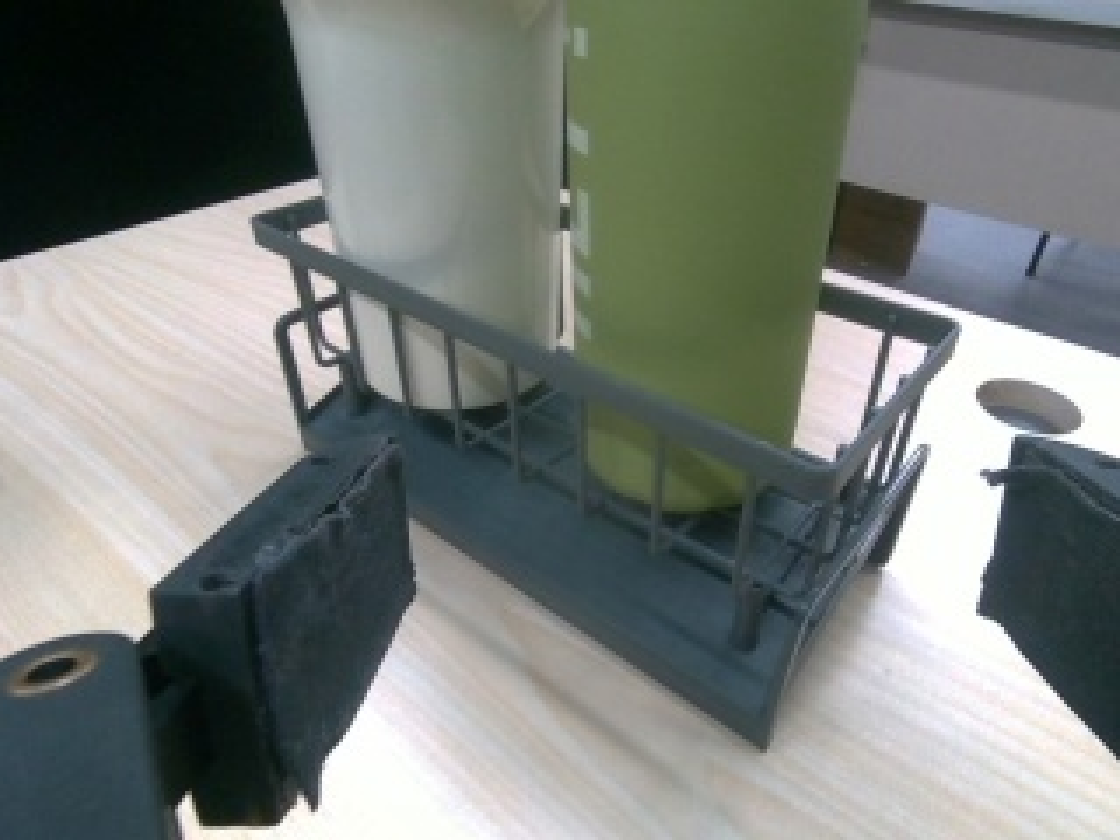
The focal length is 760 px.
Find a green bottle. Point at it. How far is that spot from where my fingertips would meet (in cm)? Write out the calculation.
Where the fingertips would meet: pixel (689, 464), depth ≈ 11.2 cm
Green bottle: pixel (708, 78), depth ≈ 15.8 cm
Ahead = object depth - fingertip depth = 15.8 - 11.2 = 4.6 cm
Right of the fingertips ≈ 0.8 cm
Down from the fingertips ≈ -7.8 cm
Total distance = √(ahead² + right² + down²) = √(4.6² + 0.8² + (-7.8)²) = 9.1 cm
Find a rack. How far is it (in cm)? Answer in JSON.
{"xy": [705, 589], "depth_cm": 24.4}
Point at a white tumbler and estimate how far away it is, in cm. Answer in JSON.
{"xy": [432, 75], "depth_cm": 20.8}
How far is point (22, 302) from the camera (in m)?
0.43
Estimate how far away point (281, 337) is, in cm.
30.3
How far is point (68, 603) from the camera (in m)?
0.26
